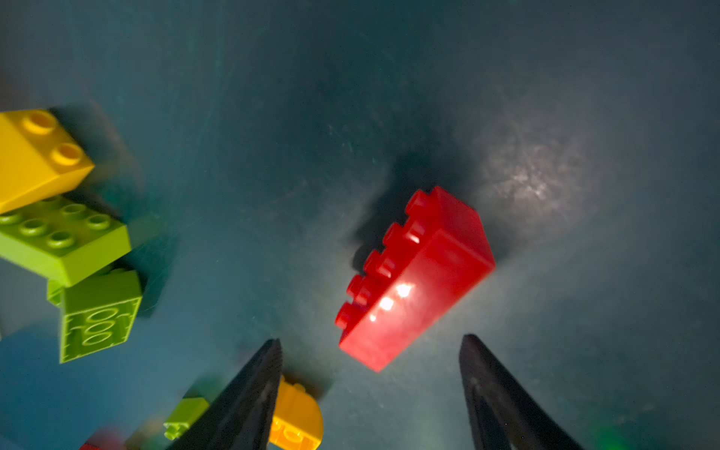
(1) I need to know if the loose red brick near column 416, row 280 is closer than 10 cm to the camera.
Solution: yes
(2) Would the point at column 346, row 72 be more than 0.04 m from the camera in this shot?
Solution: yes
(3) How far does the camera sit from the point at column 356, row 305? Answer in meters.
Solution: 0.097 m
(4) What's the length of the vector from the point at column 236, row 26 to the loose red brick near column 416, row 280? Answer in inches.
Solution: 4.0 in
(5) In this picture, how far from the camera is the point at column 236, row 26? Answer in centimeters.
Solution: 8.9 cm
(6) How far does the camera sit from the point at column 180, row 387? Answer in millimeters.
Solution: 217 mm
